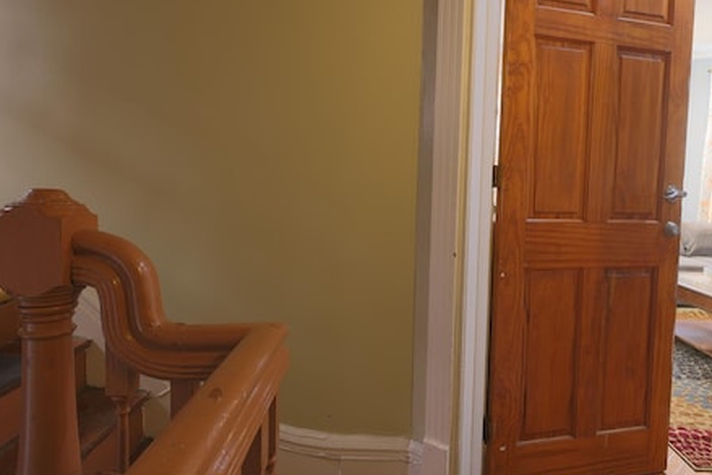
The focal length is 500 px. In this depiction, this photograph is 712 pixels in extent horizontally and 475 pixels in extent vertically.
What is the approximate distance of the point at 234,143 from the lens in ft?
6.12

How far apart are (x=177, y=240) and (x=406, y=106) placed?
100 cm

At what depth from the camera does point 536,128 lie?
5.76 ft

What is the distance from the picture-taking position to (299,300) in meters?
1.88

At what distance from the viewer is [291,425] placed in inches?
75.8

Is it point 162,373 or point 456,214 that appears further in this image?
point 456,214

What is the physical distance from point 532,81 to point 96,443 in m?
1.81

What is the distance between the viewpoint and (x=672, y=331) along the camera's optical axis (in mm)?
1977

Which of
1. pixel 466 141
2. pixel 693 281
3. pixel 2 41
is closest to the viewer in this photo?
pixel 466 141

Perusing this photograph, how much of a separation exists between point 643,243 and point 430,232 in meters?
0.88

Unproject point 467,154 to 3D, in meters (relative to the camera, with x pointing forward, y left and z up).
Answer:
(1.66, -0.38, 0.28)

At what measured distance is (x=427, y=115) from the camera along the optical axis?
170 cm

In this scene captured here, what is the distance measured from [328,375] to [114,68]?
140 cm

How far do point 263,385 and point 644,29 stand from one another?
195 cm

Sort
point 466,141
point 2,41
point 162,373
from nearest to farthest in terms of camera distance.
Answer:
point 162,373 < point 466,141 < point 2,41

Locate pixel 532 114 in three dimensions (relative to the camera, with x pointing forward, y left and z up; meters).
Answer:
(1.74, -0.63, 0.44)

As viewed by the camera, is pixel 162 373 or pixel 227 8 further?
pixel 227 8

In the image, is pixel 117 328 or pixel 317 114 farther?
pixel 317 114

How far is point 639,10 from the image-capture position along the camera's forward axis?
182 cm

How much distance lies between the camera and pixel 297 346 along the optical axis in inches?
74.4

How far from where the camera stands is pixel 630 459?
6.55 ft

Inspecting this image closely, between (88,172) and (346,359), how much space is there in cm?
122

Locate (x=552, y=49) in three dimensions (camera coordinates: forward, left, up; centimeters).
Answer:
(174, -71, 68)
